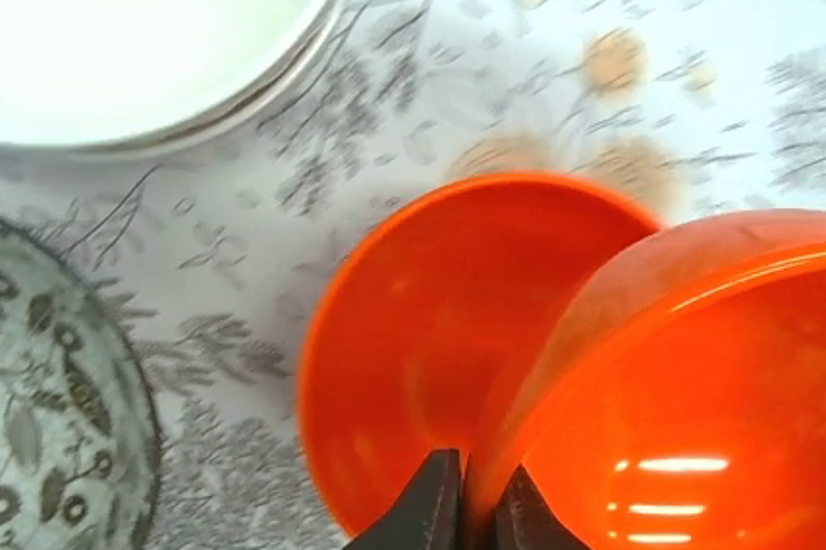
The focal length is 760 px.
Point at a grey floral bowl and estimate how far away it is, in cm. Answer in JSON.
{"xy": [20, 431], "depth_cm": 21.2}
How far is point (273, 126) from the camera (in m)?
0.220
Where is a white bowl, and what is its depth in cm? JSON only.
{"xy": [139, 18], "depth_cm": 20.5}
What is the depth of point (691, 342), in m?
0.166
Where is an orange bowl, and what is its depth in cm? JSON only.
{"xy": [448, 298], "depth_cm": 21.7}
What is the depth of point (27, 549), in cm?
20.7
